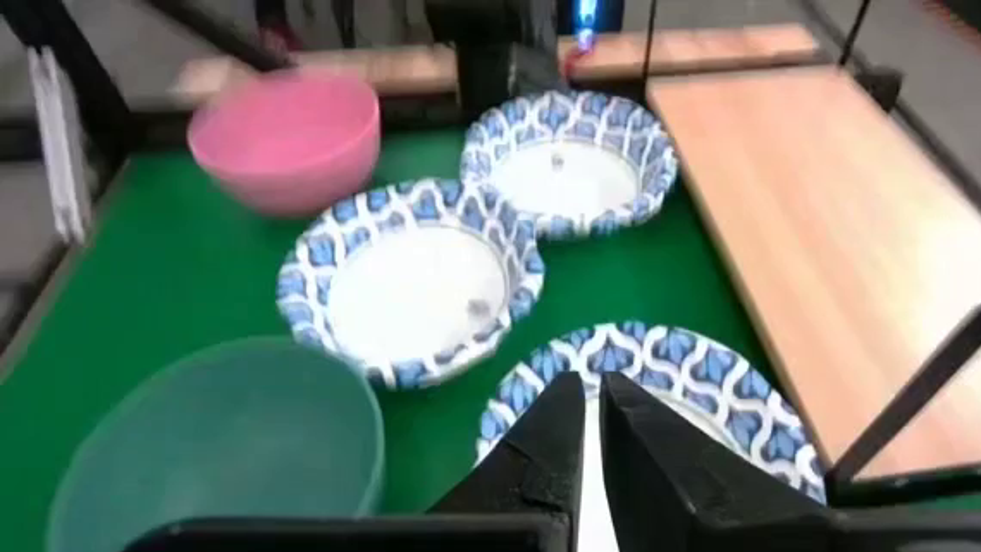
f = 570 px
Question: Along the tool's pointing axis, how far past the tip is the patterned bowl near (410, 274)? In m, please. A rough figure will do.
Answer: The patterned bowl near (410, 274) is 0.31 m ahead.

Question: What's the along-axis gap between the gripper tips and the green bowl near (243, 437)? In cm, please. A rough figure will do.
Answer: Looks like 18 cm.

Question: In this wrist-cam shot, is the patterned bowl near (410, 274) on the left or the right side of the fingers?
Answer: I'd say left.

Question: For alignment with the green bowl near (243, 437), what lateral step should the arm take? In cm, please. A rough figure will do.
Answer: I'd say 19 cm left.

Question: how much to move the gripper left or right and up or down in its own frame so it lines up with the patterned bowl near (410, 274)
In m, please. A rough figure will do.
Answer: It's 0.12 m left and 0.07 m down in the gripper's frame.

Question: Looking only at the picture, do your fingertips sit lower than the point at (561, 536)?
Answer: No.

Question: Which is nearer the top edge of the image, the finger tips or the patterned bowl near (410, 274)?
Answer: The patterned bowl near (410, 274) is nearer the top of the image than the finger tips.

